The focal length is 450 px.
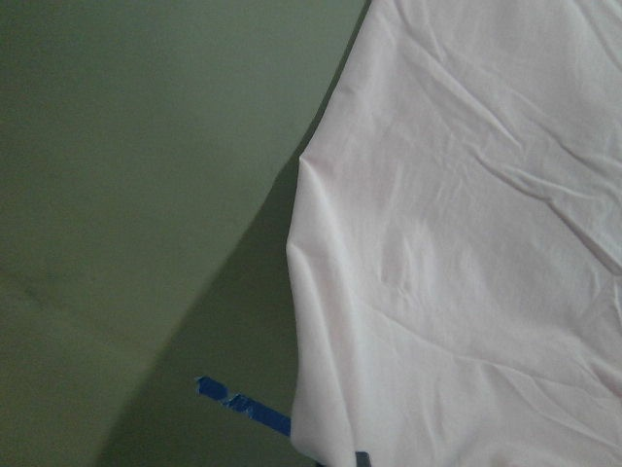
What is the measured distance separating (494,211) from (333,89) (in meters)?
0.128

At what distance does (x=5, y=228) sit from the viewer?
25.6cm

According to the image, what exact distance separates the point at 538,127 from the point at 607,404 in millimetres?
188

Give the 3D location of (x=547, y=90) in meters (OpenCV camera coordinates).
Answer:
(0.157, -0.096, 0.299)

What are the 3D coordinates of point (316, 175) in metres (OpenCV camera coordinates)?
(0.003, -0.037, 0.276)

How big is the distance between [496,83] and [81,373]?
31.1 cm

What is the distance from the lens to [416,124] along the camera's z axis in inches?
11.32

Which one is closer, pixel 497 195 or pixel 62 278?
pixel 62 278

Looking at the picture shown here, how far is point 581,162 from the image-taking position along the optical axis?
0.987ft

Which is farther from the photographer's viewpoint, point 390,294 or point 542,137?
point 542,137

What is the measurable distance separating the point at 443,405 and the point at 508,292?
0.271 feet

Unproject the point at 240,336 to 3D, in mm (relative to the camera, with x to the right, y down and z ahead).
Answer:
(-42, 60, 270)

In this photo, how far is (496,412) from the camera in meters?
0.285

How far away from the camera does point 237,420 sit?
0.881 ft

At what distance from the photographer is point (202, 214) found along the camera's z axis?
27.0 cm

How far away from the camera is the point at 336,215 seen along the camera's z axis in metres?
0.273

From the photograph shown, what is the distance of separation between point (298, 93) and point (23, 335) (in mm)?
214

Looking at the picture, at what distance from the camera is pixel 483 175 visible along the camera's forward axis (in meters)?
0.291

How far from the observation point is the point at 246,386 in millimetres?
269

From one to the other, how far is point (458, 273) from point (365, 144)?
10.0 centimetres
